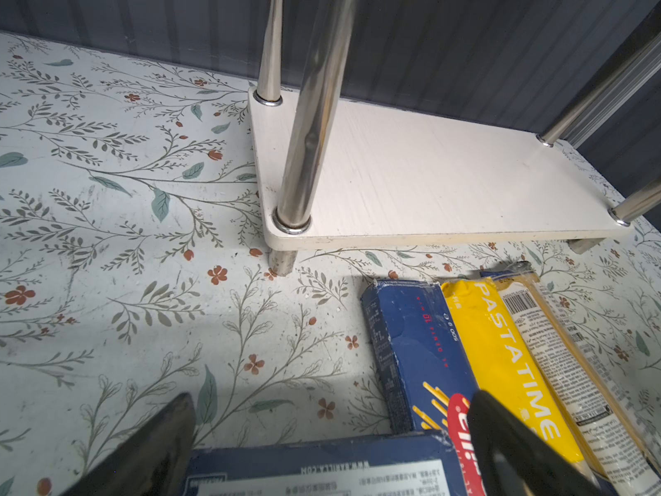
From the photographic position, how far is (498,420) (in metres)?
0.080

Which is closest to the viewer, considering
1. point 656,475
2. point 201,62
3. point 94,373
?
point 94,373

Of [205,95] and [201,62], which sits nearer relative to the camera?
[205,95]

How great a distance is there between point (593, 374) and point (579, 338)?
38 millimetres

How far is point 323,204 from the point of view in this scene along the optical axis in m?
0.235

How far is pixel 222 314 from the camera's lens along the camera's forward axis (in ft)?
0.743

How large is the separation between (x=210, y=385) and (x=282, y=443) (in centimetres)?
6.2

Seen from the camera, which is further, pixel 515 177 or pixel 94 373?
pixel 515 177

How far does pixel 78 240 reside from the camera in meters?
0.227

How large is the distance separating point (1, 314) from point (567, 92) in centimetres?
96.9

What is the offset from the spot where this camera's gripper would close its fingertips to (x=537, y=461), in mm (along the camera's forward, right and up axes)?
(-28, 49, 3)

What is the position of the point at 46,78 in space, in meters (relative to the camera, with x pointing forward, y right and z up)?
(0.316, -0.321, 0.179)

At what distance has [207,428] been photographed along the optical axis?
0.184m

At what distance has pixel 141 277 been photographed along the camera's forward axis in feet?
0.738

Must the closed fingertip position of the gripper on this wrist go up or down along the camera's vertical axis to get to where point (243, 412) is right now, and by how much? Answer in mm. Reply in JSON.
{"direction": "down", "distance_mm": 56}

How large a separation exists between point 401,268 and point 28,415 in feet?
0.991

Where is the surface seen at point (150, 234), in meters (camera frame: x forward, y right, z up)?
(0.248, -0.159, 0.011)

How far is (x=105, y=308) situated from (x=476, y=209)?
0.341 metres

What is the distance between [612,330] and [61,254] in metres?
0.589

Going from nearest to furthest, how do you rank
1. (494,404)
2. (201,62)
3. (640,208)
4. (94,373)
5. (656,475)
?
(494,404), (94,373), (656,475), (640,208), (201,62)

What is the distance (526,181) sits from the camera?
36.5cm

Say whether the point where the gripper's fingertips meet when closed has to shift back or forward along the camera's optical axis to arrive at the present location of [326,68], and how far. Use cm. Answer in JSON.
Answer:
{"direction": "forward", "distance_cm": 3.2}

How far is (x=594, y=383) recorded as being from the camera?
26.1 centimetres

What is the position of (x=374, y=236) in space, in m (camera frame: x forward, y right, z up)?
(0.233, 0.037, 0.009)

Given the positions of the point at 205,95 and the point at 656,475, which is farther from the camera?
the point at 205,95

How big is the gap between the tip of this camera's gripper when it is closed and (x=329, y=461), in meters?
0.052

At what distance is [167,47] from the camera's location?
1.395 feet
